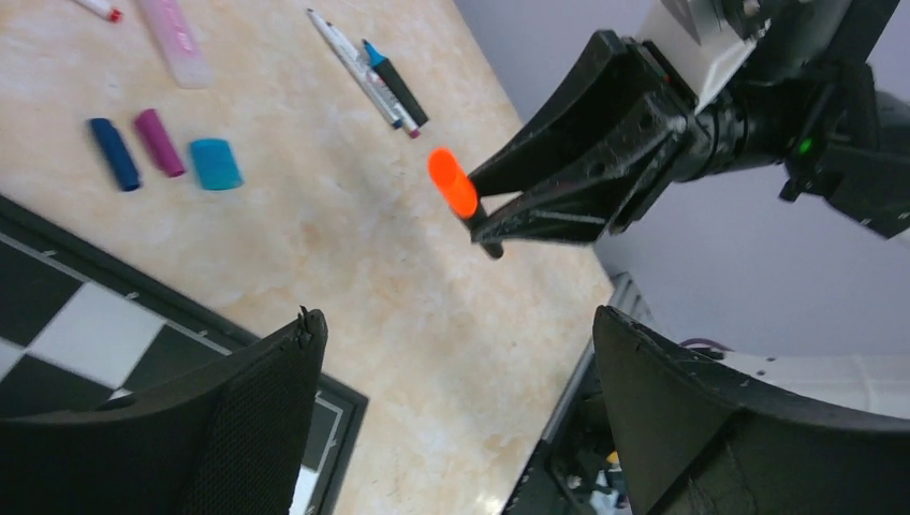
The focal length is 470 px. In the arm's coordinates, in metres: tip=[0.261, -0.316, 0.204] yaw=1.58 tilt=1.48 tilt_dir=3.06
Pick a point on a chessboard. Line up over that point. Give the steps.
Chessboard: at (71, 332)
Where the gripper would land: (228, 419)
Offset right in the picture ≈ -0.087 m
Offset up in the picture ≈ 0.015 m
Picture right, in the arm's axes = (cos(yaw), sin(yaw)) = (cos(1.58), sin(1.58)) = (-0.009, 1.000)
Picture up, in the arm's axes = (-sin(yaw), cos(yaw)) = (-1.000, -0.009)
Move = offset right * picture right + offset up * picture up = -0.087 * (-0.009, 1.000) + 0.015 * (-1.000, -0.009) = (-0.014, -0.087) m
Target = tip + move = (0.261, -0.316) + (-0.014, -0.087) = (0.247, -0.403) m
Distance to move = sqrt((-0.014)^2 + (-0.087)^2) = 0.088 m
Lined up already (within 0.02 m)? 0.088 >= 0.02, so no
